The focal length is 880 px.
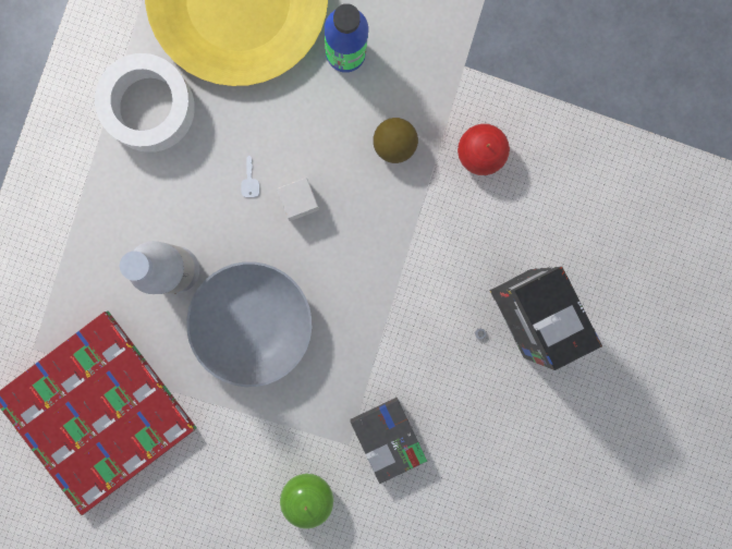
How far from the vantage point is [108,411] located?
109.8 centimetres

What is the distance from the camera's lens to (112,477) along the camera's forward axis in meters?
1.098

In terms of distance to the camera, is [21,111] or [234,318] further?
[21,111]

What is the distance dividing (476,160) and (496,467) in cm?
39.2

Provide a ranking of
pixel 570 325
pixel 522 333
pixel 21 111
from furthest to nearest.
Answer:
pixel 21 111 → pixel 522 333 → pixel 570 325

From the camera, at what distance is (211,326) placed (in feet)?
3.663

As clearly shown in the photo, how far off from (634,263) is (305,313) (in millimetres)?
428

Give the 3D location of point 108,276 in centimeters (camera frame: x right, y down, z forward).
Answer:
(-32.9, 0.2, 112.4)

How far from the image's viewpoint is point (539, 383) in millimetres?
1139

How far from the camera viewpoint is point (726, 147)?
2008mm

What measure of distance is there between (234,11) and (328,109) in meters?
0.173

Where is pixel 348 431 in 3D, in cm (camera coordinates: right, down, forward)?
(-2.3, 20.1, 113.0)

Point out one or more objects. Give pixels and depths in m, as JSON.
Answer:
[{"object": "bottle", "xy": [345, 38], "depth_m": 1.012}, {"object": "bowl", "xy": [248, 324], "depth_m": 1.124}, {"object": "key", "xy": [249, 182], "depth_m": 1.128}, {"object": "box", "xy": [94, 412], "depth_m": 1.098}]

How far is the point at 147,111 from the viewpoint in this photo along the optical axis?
3.700 feet

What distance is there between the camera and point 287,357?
110.7 centimetres

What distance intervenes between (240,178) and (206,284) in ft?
0.481

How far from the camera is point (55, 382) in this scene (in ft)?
3.599

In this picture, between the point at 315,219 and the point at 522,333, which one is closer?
the point at 522,333
